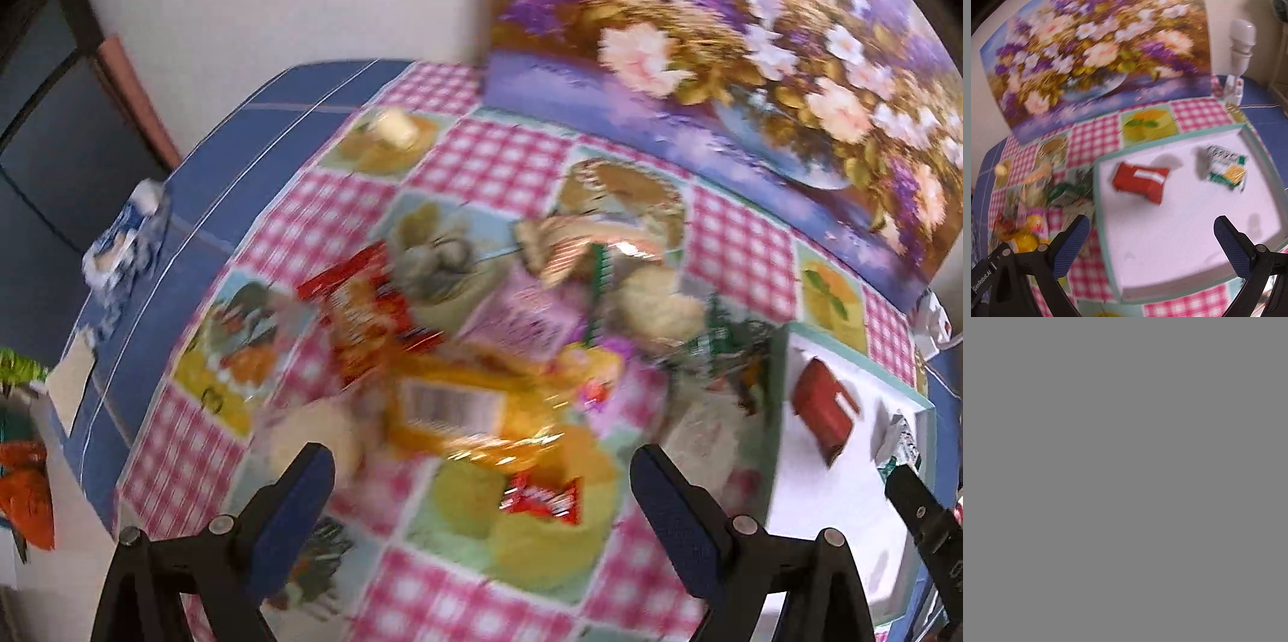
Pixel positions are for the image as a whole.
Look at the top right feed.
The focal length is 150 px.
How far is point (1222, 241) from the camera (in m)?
0.087
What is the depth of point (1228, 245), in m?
0.077
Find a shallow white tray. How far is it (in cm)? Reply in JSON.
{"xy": [1196, 227], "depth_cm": 19.8}
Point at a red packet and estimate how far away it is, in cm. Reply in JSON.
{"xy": [1141, 181], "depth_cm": 21.5}
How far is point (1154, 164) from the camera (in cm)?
25.3
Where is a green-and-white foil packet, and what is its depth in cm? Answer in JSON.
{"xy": [1226, 167], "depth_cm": 20.5}
